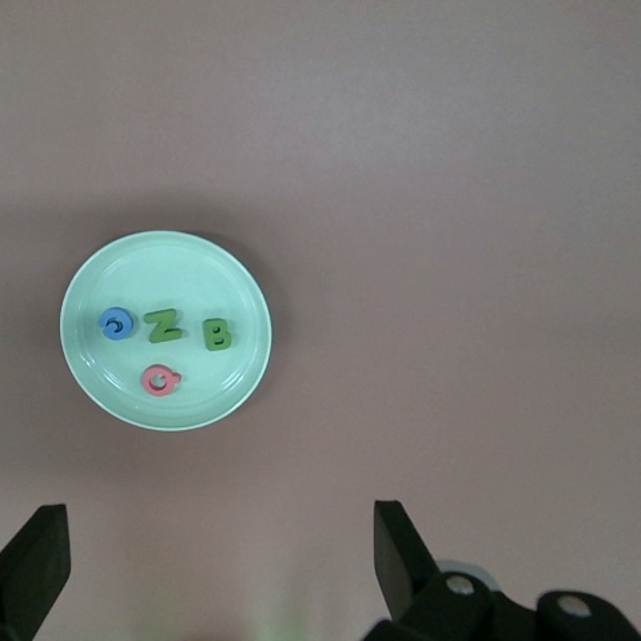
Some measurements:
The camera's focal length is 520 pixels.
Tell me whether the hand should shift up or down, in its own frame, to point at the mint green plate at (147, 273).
up
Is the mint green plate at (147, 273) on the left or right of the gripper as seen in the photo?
left
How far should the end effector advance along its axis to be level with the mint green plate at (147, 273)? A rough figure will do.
roughly 0.34 metres
